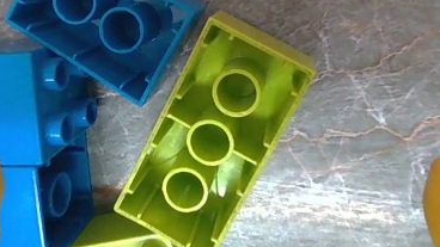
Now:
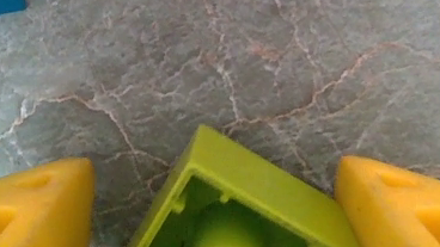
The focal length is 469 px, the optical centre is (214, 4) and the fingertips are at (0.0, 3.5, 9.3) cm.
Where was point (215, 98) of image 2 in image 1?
[315, 53]
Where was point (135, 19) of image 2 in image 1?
out of view
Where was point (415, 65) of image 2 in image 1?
out of view
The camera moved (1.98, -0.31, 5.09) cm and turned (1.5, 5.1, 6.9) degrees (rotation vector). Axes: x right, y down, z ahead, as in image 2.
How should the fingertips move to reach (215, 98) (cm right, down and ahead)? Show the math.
Same point in image 1: (315, 53)
Lens distortion: small
Without the rotation = (315, 53) rotated by (-1.5, -5.1, -6.9) degrees = (278, 55)
Disparity in x = 278 - 215 = 63 px
Pixels from centre = 278 - 214 = 64 px
Depth = (focal length × move right - pixels from centre × move ahead) / disparity = (469 × 1.98 - 64 × 5.09) / 63 = (928.62 - 325.76) / 63 = 602.86 / 63 = 9.6 cm
Right of the camera = (x - centre x) × depth / focal length = (215 - 214) × 9.6 / 469 = 0.0 cm
Down from the camera = (y - centre y) × depth / focal length = (98 - 4) × 9.6 / 469 = 1.9 cm
From the fingertips = (right, down, depth) - fingertips = (0.0, 1.9, 9.6) - (0.0, 3.5, 9.3) = (0.0, -1.6, 0.3) cm
Between the fingers? maybe
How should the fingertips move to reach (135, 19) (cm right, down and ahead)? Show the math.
Same point in image 1: out of view, so can't triangulate
Estimated depth ≈ 9.5 cm
Right of the camera = (x - centre x) × depth / focal length = (135 - 214) × 9.5 / 469 = -1.6 cm
Down from the camera = (y - centre y) × depth / focal length = (19 - 4) × 9.5 / 469 = 0.3 cm
From the fingertips = (right, down, depth) - fingertips = (-1.6, 0.3, 9.5) - (0.0, 3.5, 9.3) = (-1.6, -3.2, 0.2) cm
Between the fingers? no
